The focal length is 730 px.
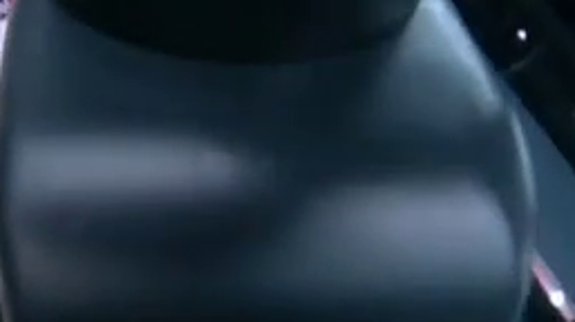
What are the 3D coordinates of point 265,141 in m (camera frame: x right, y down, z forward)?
(-0.002, -0.001, 0.054)

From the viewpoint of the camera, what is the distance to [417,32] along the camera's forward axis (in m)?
0.063

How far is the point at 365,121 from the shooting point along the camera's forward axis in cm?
5.7

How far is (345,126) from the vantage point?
0.056 m

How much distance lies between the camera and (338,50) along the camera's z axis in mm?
59

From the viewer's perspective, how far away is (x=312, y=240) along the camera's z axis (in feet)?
0.177

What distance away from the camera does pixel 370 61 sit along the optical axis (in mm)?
60

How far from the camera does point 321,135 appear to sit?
55 mm

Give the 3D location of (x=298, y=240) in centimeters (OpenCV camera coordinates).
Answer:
(0.1, 0.6, 5.4)

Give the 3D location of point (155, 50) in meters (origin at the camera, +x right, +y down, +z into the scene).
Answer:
(-0.010, -0.009, 0.057)

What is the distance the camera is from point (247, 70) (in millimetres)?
57

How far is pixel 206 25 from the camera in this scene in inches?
2.18
